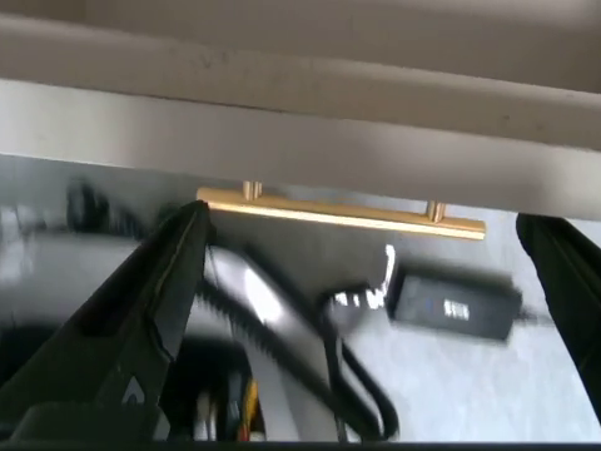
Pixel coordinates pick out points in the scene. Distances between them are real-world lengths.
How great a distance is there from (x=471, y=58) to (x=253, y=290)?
1.010 ft

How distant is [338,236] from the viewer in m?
0.675

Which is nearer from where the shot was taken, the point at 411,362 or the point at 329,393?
the point at 329,393

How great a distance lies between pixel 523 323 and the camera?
27.33 inches

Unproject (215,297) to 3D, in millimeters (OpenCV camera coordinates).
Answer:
(-88, 76, 443)

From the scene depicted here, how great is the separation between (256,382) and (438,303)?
35.7 cm

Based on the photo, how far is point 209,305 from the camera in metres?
0.444

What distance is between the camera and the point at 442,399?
759mm

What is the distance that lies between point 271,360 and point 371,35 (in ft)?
1.142

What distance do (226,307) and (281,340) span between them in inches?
2.79

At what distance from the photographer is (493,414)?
76.2cm

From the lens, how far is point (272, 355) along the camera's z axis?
17.93 inches

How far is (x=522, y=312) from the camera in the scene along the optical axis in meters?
0.689

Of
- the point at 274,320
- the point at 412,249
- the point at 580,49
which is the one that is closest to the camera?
the point at 580,49

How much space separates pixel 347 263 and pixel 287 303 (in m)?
0.250

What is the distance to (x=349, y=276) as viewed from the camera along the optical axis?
0.697 m

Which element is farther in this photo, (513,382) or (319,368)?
(513,382)

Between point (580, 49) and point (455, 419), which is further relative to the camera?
point (455, 419)

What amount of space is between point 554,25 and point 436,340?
58.5 cm

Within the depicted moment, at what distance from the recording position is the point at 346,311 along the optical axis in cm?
71.9

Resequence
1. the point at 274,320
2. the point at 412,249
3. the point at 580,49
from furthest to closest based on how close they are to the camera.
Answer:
the point at 412,249
the point at 274,320
the point at 580,49

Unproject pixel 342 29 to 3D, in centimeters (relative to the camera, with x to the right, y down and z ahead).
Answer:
(2.7, -12.2, 25.2)

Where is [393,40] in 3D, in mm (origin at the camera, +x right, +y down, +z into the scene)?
(59, -117, 253)
